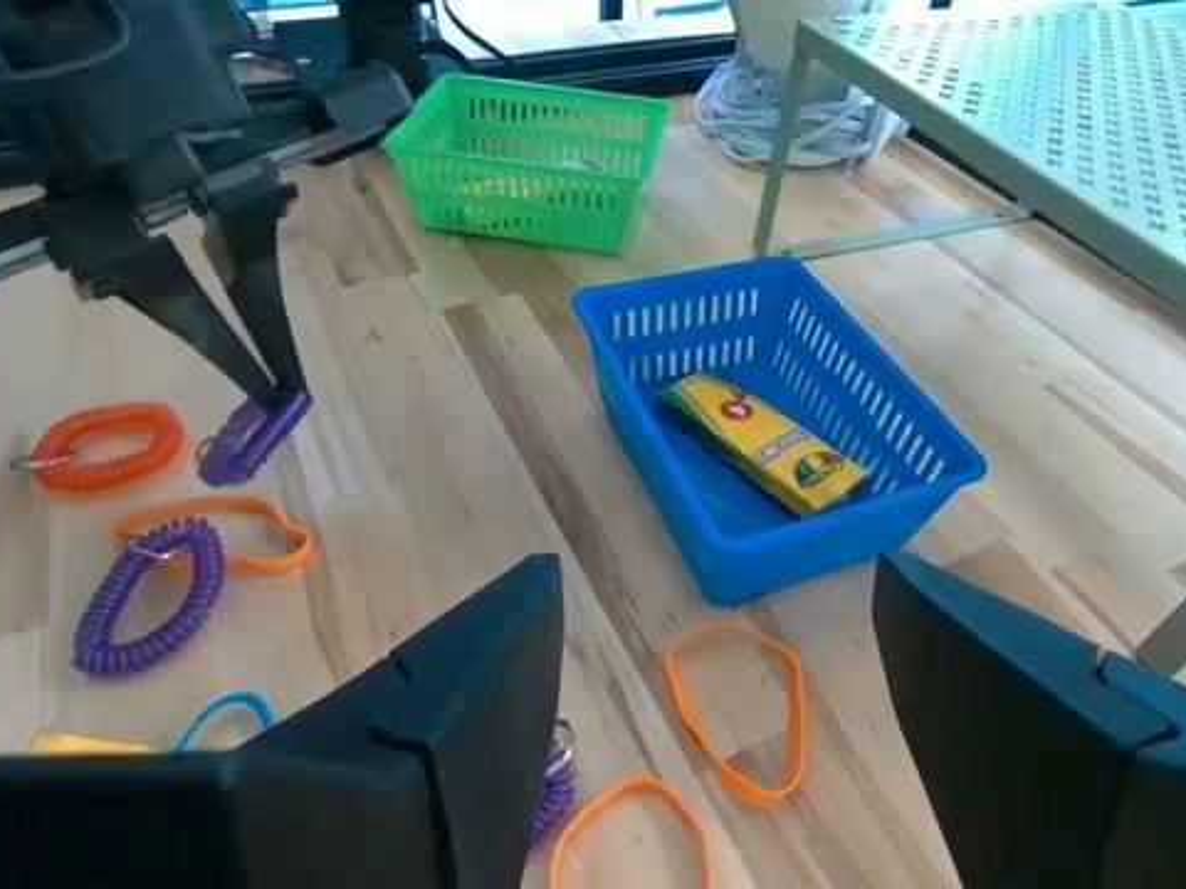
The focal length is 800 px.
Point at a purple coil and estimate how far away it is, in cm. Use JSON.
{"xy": [107, 658], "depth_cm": 26.5}
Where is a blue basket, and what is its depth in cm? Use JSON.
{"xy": [744, 322], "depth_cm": 39.4}
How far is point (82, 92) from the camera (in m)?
0.222
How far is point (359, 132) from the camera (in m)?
0.283
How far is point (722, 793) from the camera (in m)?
0.257
